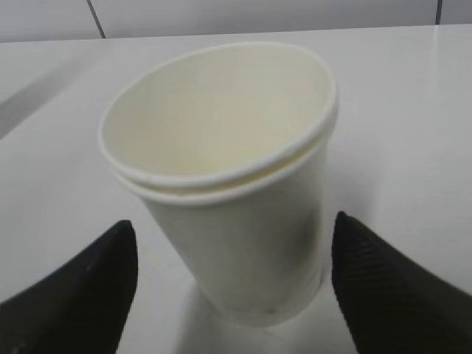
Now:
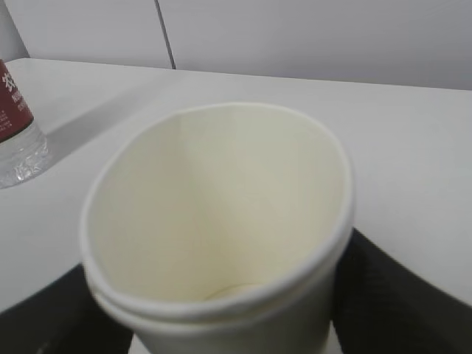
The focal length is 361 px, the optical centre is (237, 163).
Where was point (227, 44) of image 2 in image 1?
[156, 8]
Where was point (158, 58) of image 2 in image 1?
[85, 30]
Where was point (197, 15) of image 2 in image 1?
out of view
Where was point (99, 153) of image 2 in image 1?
[49, 120]
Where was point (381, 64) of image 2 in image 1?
[296, 13]
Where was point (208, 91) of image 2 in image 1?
[144, 53]
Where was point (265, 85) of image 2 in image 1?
[197, 42]
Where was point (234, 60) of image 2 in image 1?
[165, 23]
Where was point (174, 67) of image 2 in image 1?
[104, 36]
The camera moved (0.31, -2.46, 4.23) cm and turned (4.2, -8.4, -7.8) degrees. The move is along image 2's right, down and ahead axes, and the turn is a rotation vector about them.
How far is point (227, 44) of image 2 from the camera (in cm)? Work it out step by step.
In image 1: (156, 8)
Lens distortion: small
Corrected for the turn = (156, 8) rotated by (-4.2, 8.4, 7.8) degrees = (230, 35)
Disparity in y = 35 - 44 = -9 px, too small to triangulate
Estimated depth ≈ 43.5 cm
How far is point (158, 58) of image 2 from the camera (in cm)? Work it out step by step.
In image 1: (85, 30)
Lens distortion: small
Corrected for the turn = (85, 30) rotated by (-4.2, 8.4, 7.8) degrees = (163, 50)
Disparity in y = 50 - 58 = -8 px, too small to triangulate
Estimated depth ≈ 51.2 cm
